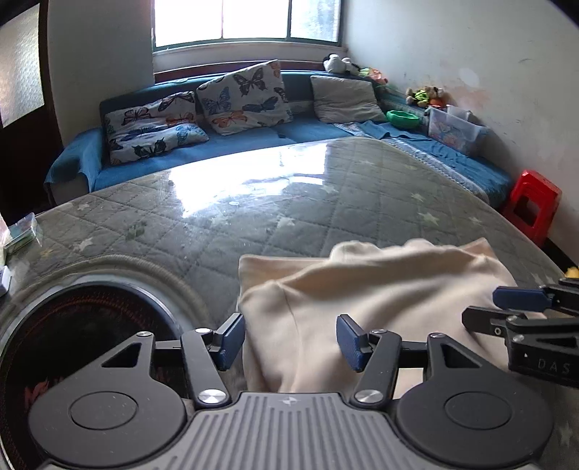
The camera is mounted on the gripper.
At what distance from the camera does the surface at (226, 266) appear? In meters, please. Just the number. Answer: 0.246
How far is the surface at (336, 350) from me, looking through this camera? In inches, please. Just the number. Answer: 6.3
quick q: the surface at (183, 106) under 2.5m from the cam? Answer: yes
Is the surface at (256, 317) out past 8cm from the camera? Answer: yes
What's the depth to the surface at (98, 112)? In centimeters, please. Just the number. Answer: 127.0
